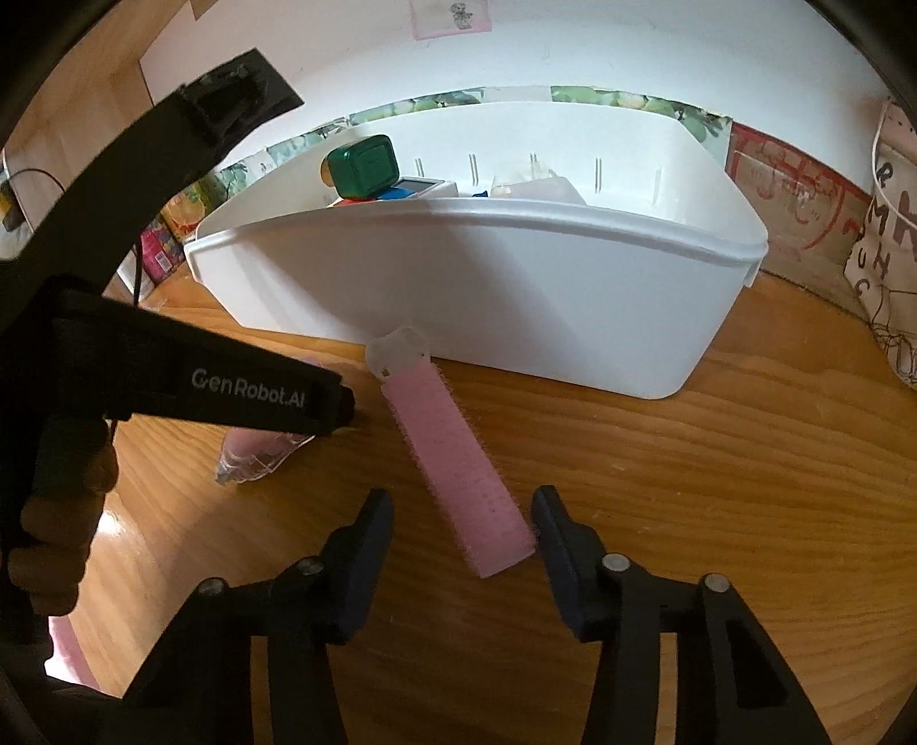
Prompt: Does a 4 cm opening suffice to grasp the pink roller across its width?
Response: Yes.

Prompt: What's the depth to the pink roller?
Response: Approximately 11.9 cm.

